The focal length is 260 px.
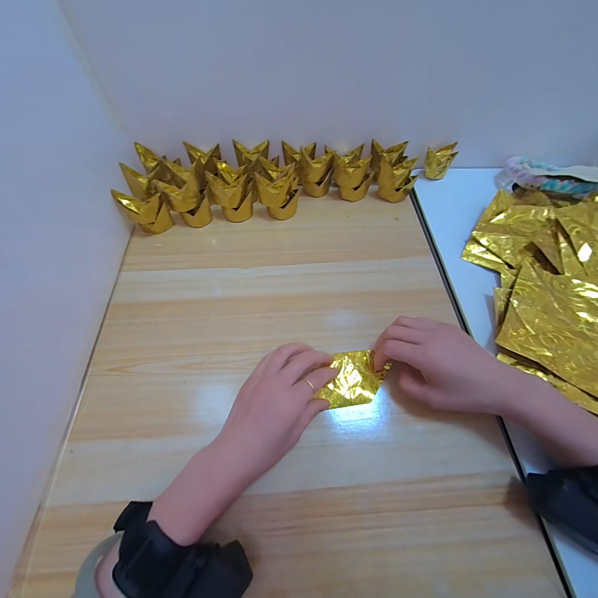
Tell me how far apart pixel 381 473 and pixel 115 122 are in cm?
58.0

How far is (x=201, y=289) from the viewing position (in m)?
0.356

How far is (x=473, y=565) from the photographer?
0.712 ft

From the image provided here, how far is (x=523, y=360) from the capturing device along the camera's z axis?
285 mm

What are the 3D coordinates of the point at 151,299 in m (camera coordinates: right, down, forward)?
(-0.200, 0.000, 0.349)

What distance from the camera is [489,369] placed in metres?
0.236

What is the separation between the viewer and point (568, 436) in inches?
8.26

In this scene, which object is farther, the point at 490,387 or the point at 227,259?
the point at 227,259

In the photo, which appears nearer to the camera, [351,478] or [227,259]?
[351,478]

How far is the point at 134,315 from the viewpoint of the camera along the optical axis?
338 mm

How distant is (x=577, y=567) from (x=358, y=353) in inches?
9.52

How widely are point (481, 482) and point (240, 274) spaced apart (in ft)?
1.165

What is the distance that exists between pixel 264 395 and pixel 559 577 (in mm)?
287

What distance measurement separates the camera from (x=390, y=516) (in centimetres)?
23.3

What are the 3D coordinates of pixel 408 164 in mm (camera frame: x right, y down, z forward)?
(172, -211, 406)

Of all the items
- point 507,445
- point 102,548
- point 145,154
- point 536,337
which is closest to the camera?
point 102,548

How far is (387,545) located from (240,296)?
0.295 metres

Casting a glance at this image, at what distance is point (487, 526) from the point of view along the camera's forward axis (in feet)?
0.750

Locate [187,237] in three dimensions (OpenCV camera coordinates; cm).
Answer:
(-17.6, -9.8, 40.7)

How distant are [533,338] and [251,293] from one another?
340 mm

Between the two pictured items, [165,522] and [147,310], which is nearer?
[165,522]

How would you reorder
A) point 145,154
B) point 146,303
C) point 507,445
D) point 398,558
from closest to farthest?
1. point 398,558
2. point 507,445
3. point 146,303
4. point 145,154

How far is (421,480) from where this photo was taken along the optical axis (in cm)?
24.7
